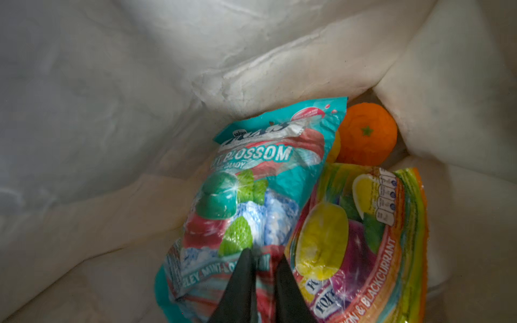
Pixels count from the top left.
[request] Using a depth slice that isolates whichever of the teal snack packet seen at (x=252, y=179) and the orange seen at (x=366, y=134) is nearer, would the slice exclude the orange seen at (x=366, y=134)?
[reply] yes
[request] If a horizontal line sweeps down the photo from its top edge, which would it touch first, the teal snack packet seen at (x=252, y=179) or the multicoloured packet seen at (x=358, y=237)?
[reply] the teal snack packet
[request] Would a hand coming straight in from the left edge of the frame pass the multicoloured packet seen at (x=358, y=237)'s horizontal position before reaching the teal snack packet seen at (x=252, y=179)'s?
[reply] no
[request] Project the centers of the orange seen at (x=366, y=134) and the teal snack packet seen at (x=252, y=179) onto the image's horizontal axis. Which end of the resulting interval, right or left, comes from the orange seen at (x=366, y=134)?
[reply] right
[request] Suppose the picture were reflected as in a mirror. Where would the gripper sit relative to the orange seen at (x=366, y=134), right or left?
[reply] right
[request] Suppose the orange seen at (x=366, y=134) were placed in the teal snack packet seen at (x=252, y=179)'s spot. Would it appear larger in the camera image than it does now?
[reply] yes
